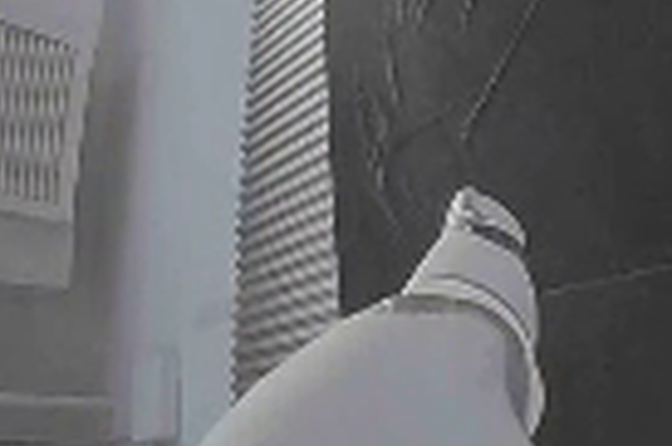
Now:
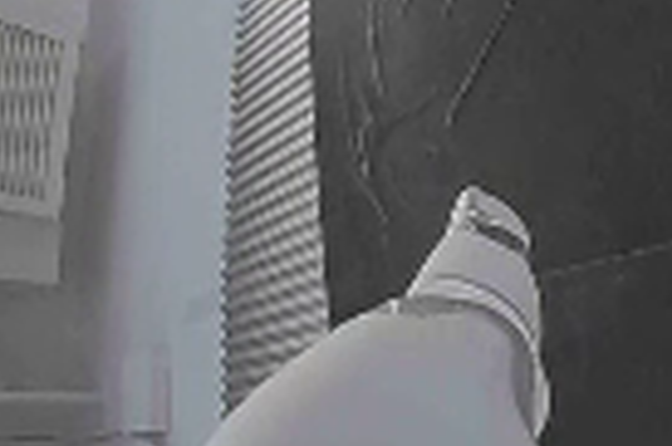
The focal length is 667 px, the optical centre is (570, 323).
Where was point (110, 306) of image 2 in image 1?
[120, 311]
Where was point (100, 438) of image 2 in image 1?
[109, 444]
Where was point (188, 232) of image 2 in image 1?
[200, 240]
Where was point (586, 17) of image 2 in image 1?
[605, 33]
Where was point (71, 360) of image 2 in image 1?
[81, 365]
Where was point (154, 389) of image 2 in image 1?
[164, 396]
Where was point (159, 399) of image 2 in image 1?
[169, 406]
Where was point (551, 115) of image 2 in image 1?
[569, 130]
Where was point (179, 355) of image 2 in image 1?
[189, 362]
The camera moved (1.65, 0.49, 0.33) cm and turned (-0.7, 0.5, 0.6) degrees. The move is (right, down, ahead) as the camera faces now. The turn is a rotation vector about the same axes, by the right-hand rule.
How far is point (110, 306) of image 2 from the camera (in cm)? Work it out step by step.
Match in image 1: (120, 311)
Lens distortion: too large to triangulate
Depth ≈ 211.9 cm
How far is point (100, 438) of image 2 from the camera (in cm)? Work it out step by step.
Match in image 1: (109, 444)
Lens distortion: too large to triangulate
Depth ≈ 207.5 cm
